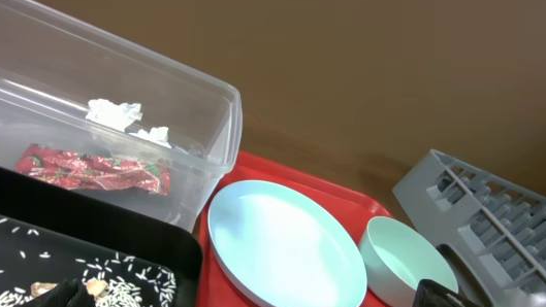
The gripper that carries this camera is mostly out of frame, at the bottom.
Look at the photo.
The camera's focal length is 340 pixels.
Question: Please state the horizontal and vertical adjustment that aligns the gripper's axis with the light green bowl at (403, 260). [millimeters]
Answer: The in-plane displacement from the gripper axis to the light green bowl at (403, 260) amounts to 194 mm to the right and 212 mm down.

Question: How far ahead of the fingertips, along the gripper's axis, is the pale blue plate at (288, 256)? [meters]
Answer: Still 0.218 m.

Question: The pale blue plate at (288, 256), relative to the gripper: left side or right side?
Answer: I'd say right.

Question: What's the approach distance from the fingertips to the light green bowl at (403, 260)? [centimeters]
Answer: The light green bowl at (403, 260) is 27.2 cm ahead.

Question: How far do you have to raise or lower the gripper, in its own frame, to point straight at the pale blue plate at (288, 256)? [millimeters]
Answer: The TCP, moving up or down in the gripper's frame to center on the pale blue plate at (288, 256), needs to go 161 mm down.

